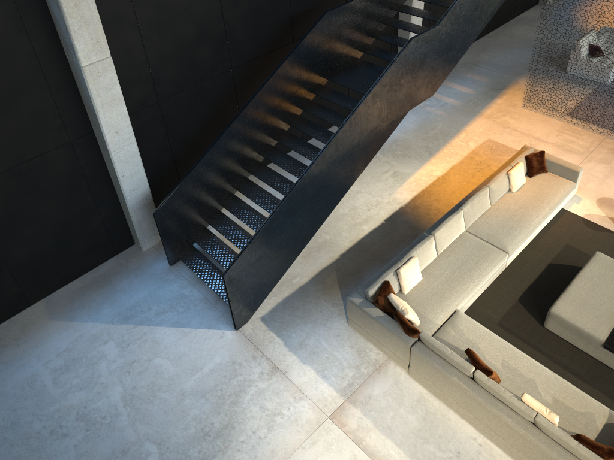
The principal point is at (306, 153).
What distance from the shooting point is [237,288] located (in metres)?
6.92

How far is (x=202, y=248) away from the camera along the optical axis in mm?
8187

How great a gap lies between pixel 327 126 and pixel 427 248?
14.5ft

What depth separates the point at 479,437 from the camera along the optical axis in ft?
19.4

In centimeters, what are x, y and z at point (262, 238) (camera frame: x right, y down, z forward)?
(-58, 112, 689)

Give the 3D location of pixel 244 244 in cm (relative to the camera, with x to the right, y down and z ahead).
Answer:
(-95, 138, 796)

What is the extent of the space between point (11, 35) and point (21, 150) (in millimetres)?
1514

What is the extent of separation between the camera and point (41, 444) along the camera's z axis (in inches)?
244

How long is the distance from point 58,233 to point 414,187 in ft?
19.3

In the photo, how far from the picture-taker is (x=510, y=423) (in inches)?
214

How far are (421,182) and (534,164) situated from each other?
1.93 metres

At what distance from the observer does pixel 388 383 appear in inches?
256

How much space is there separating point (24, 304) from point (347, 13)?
6810 mm

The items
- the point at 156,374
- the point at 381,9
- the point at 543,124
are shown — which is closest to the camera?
the point at 156,374

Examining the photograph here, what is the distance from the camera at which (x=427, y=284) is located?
7225 mm

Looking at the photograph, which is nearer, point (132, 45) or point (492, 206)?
point (132, 45)

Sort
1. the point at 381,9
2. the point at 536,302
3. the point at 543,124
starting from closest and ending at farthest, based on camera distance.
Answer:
the point at 536,302, the point at 381,9, the point at 543,124

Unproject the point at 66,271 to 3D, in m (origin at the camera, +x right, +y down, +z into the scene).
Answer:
(-3.69, 1.82, 8.09)

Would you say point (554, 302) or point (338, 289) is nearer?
point (554, 302)

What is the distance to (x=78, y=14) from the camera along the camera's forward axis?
6.26 metres

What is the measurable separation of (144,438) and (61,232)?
3.20 m

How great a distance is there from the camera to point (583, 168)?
9615 millimetres

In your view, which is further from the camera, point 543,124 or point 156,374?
point 543,124
